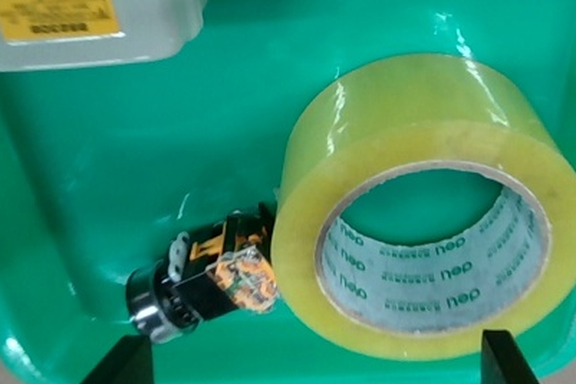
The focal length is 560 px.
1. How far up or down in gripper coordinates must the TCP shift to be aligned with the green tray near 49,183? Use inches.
Up 1.5 inches
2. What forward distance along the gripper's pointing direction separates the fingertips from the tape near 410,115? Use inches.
About 0.3 inches
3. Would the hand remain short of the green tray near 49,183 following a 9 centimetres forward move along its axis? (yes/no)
No
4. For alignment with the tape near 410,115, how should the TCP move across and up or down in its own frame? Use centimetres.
Right 2.7 centimetres, up 6.7 centimetres
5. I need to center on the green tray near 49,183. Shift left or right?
Left
